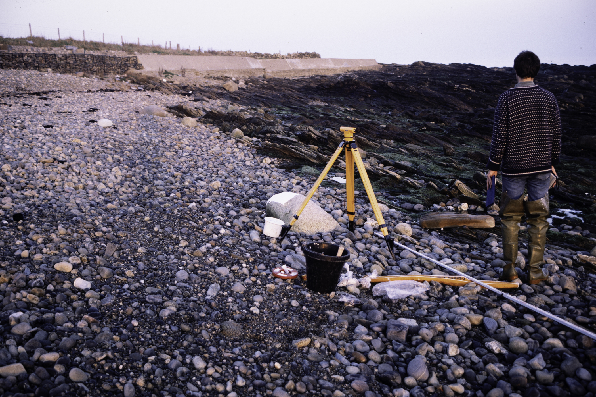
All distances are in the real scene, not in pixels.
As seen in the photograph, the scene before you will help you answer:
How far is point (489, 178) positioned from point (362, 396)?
9.29 ft

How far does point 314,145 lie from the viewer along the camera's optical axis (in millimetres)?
11555

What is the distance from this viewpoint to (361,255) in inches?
192

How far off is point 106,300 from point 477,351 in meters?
3.34

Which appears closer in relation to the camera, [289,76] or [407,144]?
[407,144]

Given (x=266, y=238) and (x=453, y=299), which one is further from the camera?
(x=266, y=238)

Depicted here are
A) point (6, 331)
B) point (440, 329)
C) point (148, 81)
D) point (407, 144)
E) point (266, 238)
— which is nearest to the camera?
point (6, 331)

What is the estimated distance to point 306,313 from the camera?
351 centimetres

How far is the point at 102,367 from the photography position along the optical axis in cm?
261

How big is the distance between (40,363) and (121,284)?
115 cm

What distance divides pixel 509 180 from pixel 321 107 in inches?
688

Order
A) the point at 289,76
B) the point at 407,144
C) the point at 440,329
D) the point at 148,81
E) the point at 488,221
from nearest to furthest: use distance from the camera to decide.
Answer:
the point at 440,329
the point at 488,221
the point at 407,144
the point at 148,81
the point at 289,76

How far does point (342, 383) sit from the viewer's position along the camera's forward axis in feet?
8.95

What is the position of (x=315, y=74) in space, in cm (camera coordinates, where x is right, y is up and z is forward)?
(216, 1509, 4384)

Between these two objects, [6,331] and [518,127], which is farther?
[518,127]

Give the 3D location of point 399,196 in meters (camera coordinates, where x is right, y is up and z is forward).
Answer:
(2.26, 0.05, 8.02)

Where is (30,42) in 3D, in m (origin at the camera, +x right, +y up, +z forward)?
(-23.61, 13.75, 31.73)

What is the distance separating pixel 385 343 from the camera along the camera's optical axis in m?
3.20

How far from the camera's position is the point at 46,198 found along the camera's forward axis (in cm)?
532

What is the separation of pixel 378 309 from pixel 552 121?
106 inches

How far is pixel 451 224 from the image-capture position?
6117mm

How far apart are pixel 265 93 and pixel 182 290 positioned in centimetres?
2104

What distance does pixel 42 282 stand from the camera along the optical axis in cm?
339
